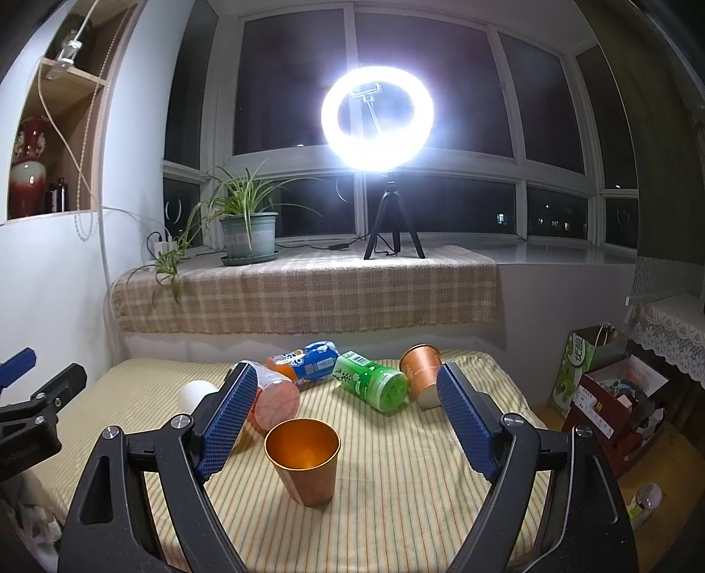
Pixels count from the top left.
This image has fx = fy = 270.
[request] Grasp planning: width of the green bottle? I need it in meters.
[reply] 0.059 meters
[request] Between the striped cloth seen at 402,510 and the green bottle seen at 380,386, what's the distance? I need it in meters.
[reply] 0.177 meters
